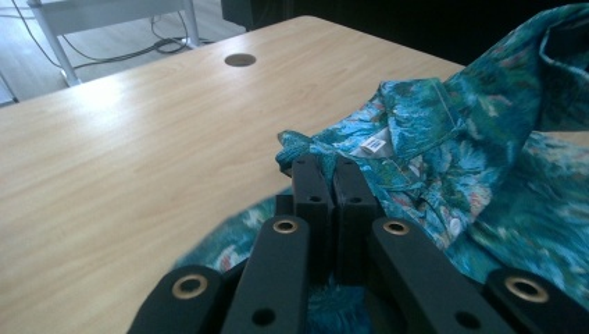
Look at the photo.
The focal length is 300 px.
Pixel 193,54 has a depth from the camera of 47.9cm.
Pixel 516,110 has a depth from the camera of 21.3cm.
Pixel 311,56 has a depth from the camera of 48.6cm.
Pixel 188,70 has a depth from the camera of 43.8cm.
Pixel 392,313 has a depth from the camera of 6.5cm.
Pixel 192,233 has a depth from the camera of 23.5cm.
